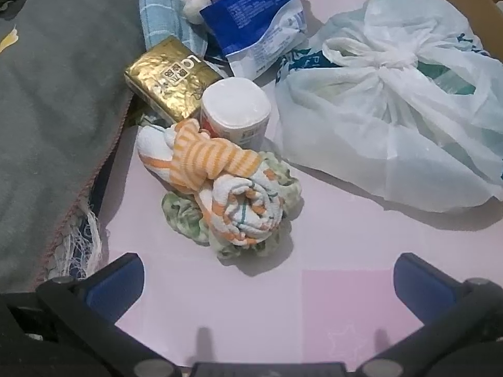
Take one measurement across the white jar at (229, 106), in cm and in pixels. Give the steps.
Physical size ≈ 5.1 cm
Edge pixels: (202, 95), (268, 122)
Size in the image = sqrt((268 - 202)^2 + (122 - 95)^2) = 71 px
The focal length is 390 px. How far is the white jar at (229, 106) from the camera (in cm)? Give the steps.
Distance = focal length * physical size / size in the image = 390 * 5.1 / 71 = 28.0 cm
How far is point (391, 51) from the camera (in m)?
0.302
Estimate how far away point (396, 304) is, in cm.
25.1
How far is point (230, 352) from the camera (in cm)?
21.7
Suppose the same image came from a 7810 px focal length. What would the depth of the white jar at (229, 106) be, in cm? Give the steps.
Distance = focal length * physical size / size in the image = 7810 * 5.1 / 71 = 561.0 cm
